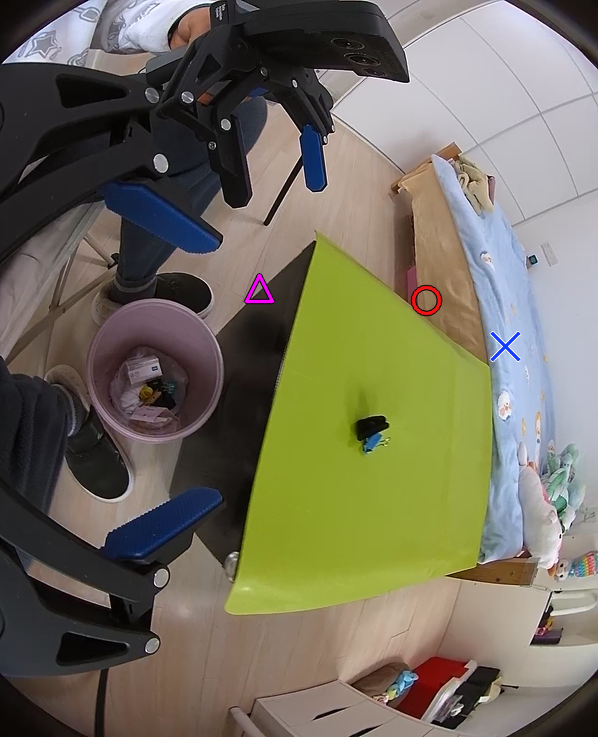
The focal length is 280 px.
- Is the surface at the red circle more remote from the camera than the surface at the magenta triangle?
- Yes.
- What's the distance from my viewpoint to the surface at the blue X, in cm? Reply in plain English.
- About 66.3 centimeters from the camera.
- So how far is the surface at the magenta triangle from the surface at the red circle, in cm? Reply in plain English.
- Roughly 59.1 centimeters in a straight line.
